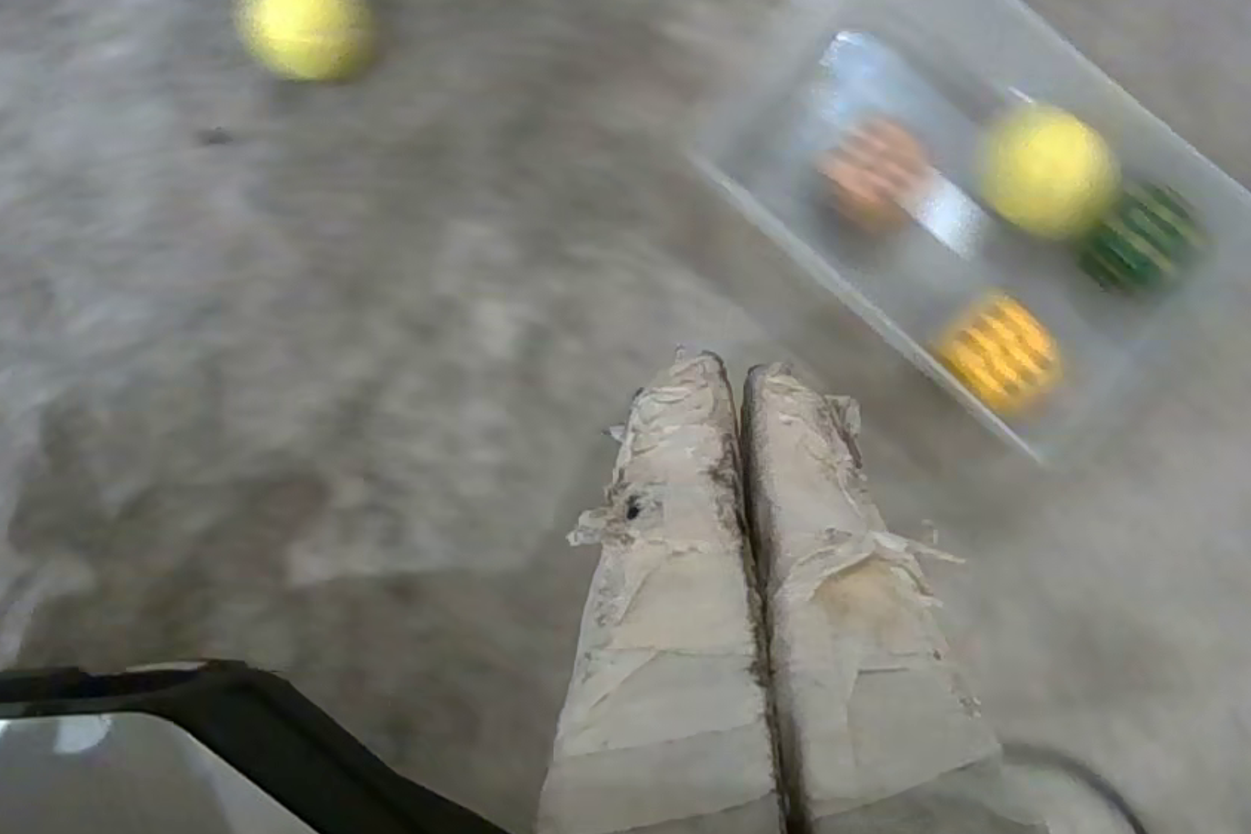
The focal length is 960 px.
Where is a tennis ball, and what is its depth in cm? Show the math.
Location: (301, 3)
Endpoints: (236, 22), (371, 22)
Apparent size = 371 - 236 = 135 px
Physical size ≈ 8.0 cm
Distance = focal length · physical size / apparent size = 960 · 8.0 / 135 = 56.9 cm
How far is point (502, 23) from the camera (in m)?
0.609
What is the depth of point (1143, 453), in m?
0.575
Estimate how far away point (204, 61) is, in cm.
62.4
